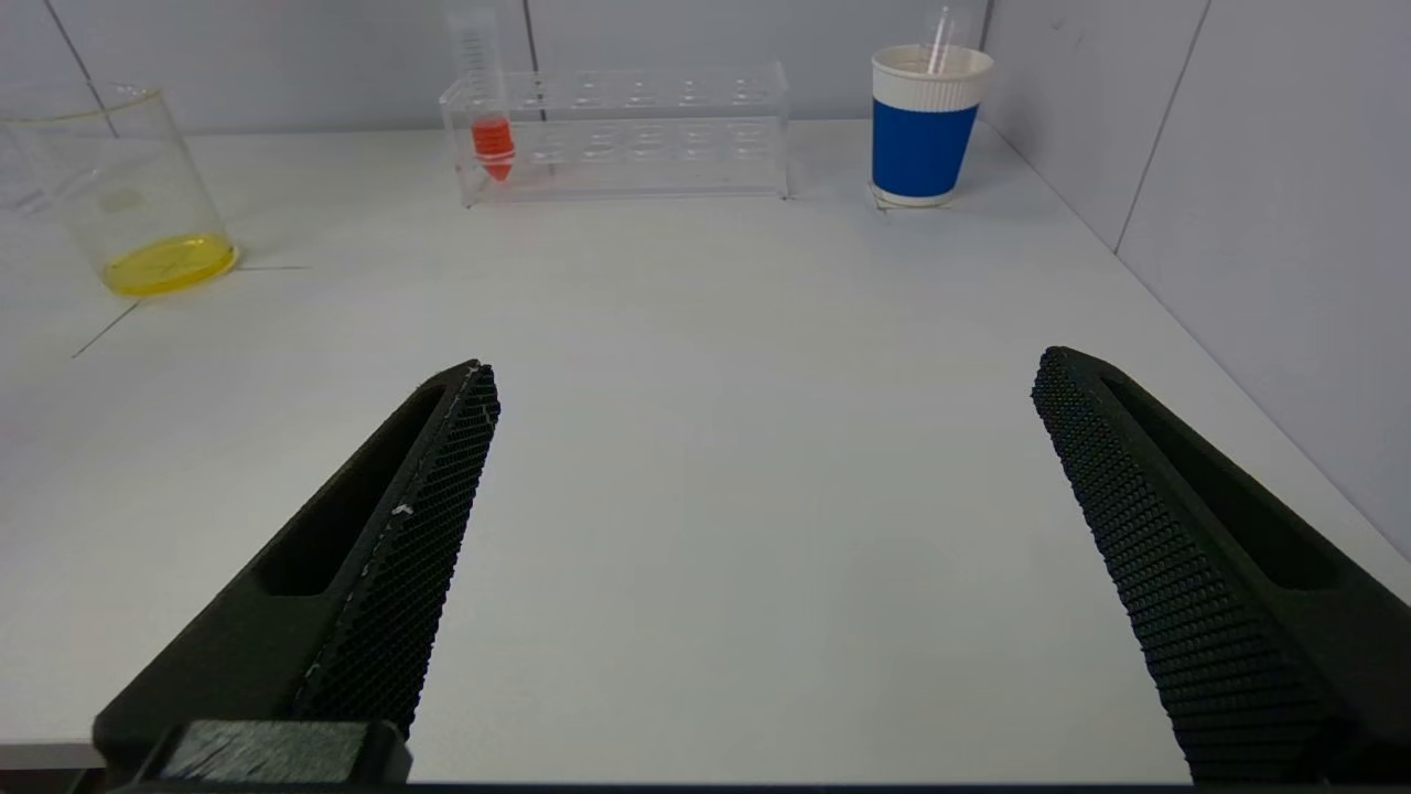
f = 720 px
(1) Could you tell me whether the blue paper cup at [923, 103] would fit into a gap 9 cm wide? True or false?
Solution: true
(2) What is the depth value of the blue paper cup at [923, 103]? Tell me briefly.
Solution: The camera is separated from the blue paper cup at [923, 103] by 450 mm.
